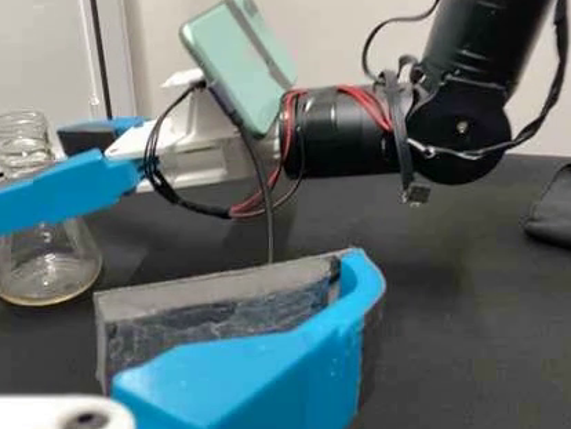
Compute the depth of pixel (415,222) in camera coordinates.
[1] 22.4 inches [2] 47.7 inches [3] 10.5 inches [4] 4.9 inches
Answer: [1]
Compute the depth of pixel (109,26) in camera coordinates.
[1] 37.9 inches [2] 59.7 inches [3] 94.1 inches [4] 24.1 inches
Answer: [4]
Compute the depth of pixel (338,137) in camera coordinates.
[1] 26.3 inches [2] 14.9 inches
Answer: [2]
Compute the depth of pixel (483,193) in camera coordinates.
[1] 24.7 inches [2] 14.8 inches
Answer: [1]
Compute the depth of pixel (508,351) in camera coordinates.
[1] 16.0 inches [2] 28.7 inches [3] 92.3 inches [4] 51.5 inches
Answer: [1]
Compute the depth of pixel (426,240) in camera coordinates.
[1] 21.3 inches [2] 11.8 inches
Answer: [1]
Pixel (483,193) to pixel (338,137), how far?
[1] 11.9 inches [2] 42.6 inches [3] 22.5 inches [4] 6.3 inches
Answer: [1]
